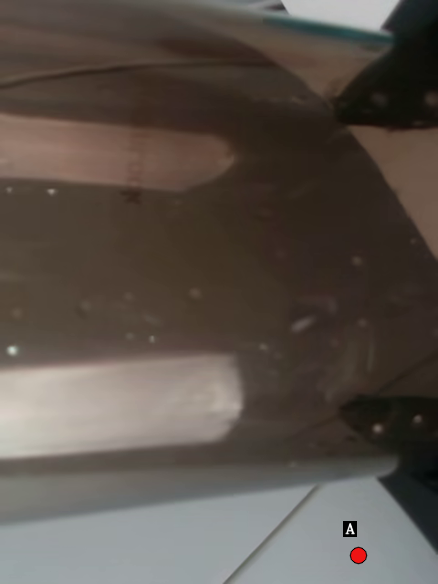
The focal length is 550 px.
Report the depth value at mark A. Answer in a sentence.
I'd estimate 42.0cm.

